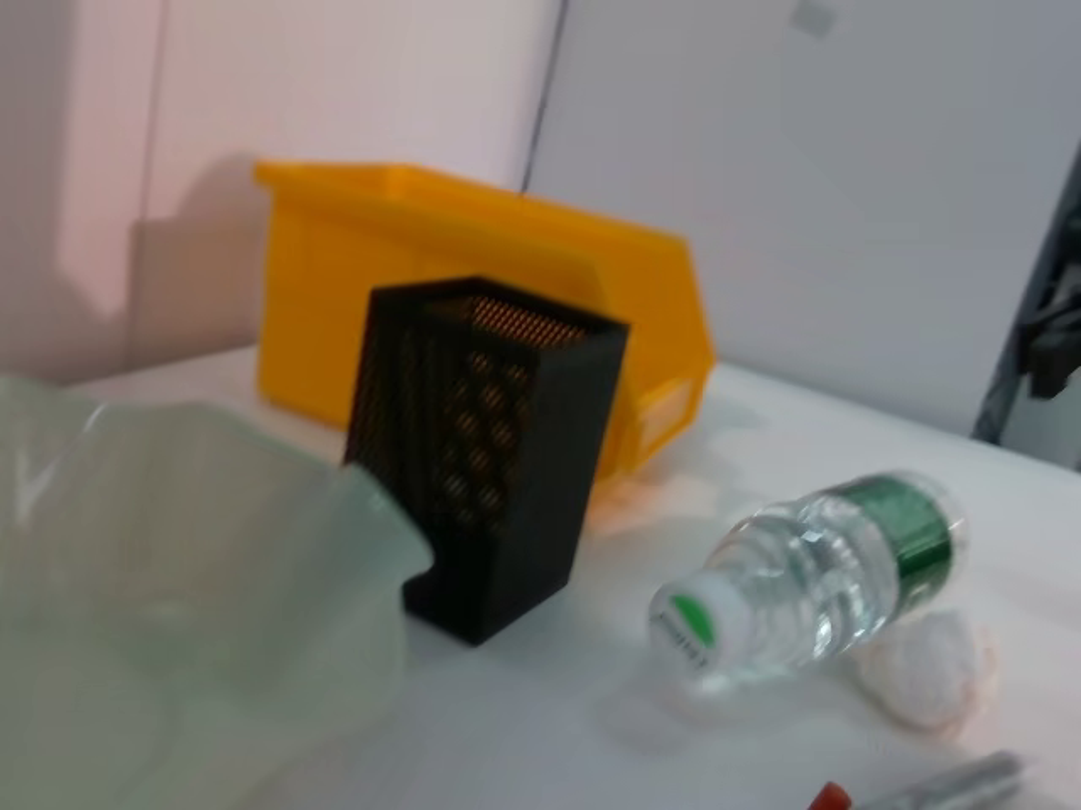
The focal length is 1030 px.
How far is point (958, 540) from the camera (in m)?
0.43
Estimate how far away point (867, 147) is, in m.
0.77
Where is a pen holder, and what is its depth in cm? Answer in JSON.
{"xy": [492, 458], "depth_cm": 34.3}
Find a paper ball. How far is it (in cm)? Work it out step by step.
Pixel: (928, 664)
Opposite edges: (887, 710), (971, 625)
Size in the image = √((971 − 887)² + (710 − 625)²) = 120 px
Real size ≈ 4.3 cm
Distance = focal length × real size / size in the image = 1030 × 4.3 / 120 = 36.9 cm
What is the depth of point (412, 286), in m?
0.37
